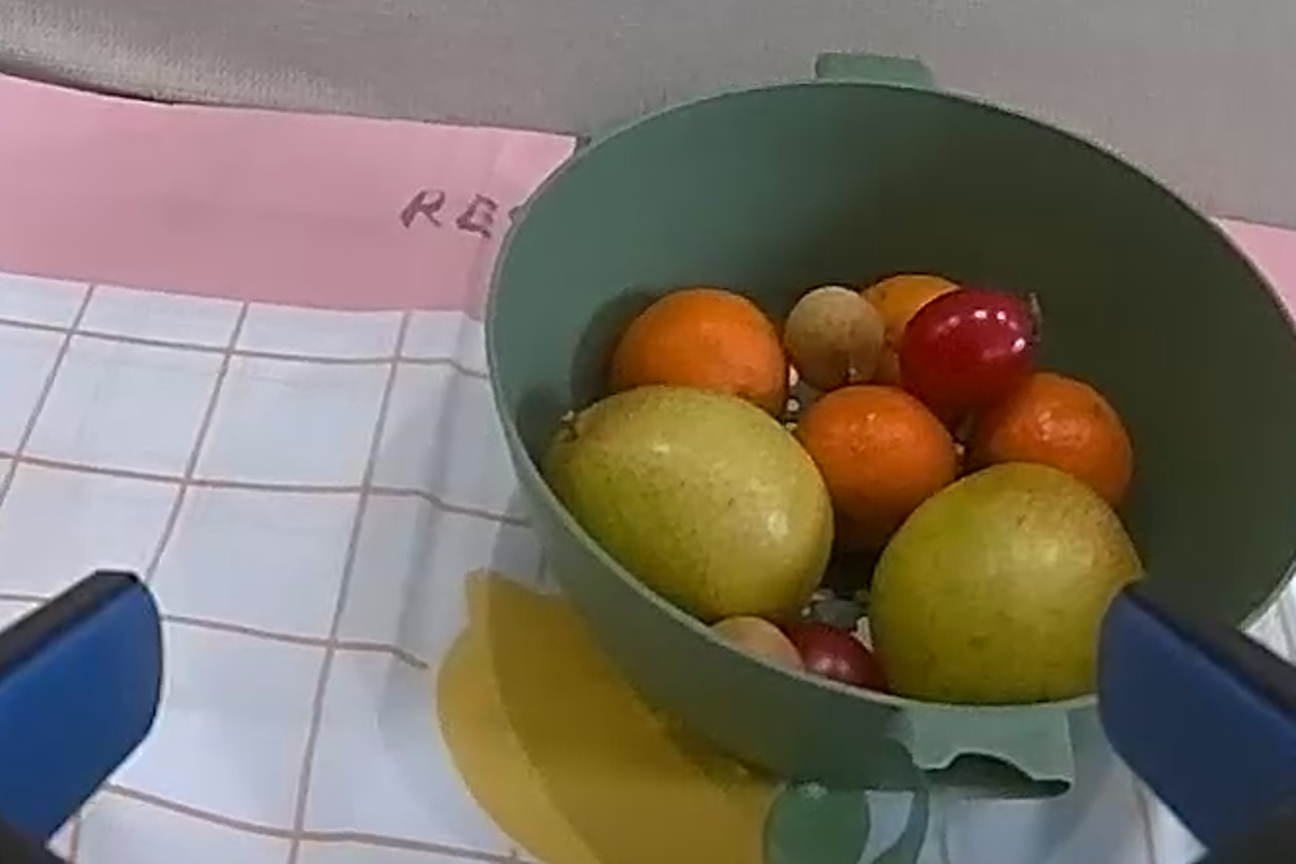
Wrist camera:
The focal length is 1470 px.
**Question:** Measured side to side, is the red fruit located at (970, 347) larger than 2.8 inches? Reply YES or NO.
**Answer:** NO

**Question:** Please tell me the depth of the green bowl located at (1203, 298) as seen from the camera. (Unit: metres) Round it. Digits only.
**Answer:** 0.37

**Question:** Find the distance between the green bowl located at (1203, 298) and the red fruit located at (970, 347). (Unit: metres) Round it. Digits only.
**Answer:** 0.07

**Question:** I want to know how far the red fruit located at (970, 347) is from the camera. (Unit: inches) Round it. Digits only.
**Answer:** 14

